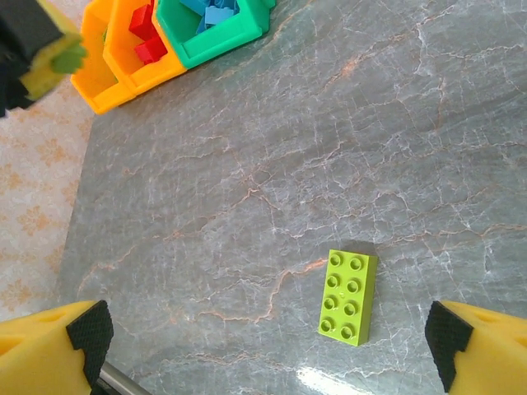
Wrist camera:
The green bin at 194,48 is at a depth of 382 millimeters.
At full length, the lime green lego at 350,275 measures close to 61 millimeters.
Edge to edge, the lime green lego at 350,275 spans 35 millimeters.
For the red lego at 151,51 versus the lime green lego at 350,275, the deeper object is the red lego.
